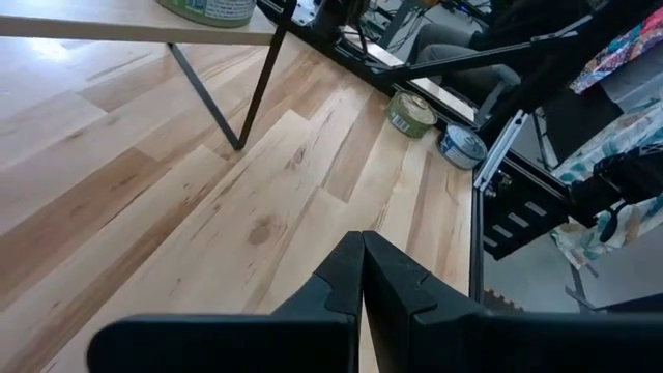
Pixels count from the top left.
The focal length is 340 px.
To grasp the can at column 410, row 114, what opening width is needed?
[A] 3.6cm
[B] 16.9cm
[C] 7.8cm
[C] 7.8cm
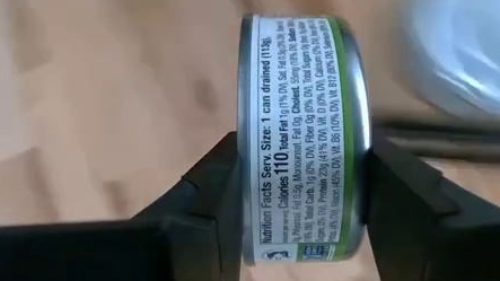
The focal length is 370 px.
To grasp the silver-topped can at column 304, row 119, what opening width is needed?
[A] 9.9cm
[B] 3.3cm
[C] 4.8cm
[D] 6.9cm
[B] 3.3cm
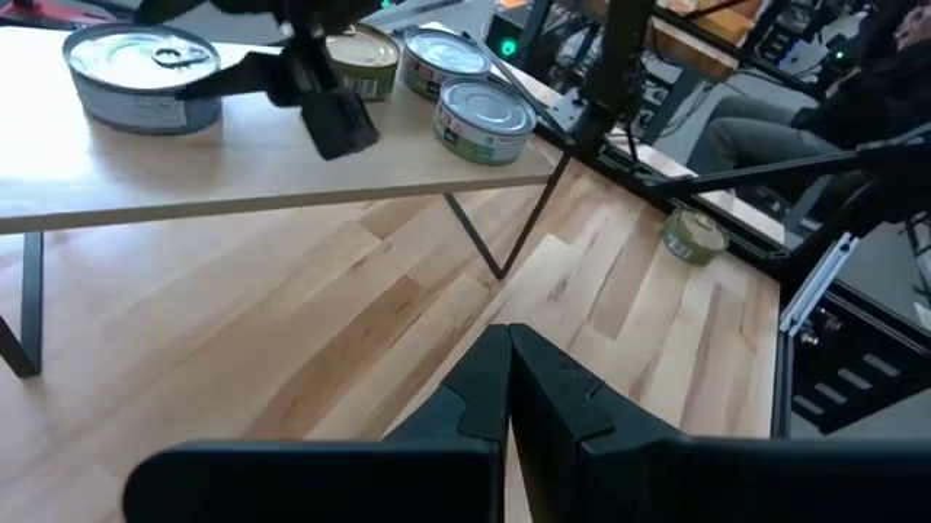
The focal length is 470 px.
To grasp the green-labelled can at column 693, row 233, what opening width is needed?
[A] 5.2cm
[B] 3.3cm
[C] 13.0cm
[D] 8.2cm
[D] 8.2cm
